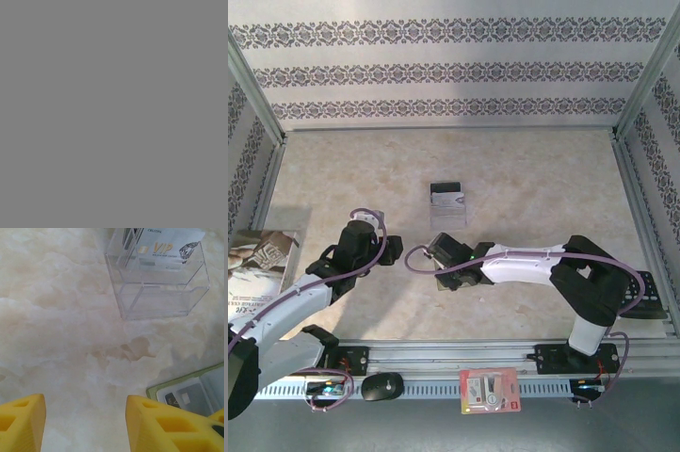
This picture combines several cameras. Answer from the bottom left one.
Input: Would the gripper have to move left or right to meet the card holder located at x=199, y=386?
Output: right
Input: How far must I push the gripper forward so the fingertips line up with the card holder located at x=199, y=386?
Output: 11.7 centimetres
